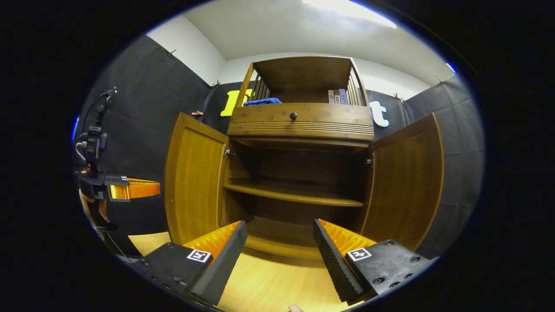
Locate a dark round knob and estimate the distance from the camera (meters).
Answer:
(293, 115), 0.472 meters

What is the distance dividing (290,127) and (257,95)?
0.530m

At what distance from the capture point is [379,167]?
1.054 ft

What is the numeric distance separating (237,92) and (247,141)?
0.870 m

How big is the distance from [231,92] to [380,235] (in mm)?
1504

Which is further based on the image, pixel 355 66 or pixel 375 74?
pixel 375 74

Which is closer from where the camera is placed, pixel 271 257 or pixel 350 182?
pixel 271 257

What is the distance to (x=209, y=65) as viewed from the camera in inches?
60.24

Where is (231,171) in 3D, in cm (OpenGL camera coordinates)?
(-21.0, -6.2, -59.9)

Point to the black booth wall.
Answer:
(143, 100)

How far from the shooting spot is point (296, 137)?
1.580ft

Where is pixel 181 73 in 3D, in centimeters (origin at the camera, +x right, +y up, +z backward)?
(-83.4, 84.1, -75.1)

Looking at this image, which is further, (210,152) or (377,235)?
(210,152)

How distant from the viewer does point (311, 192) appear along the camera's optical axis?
63.6 cm

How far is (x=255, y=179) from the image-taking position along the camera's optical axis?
32.51 inches

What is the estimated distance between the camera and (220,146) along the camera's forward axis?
1.699 feet

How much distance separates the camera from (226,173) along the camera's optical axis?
1.832 ft

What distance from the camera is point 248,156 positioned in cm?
73.4

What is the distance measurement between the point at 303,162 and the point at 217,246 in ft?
2.519
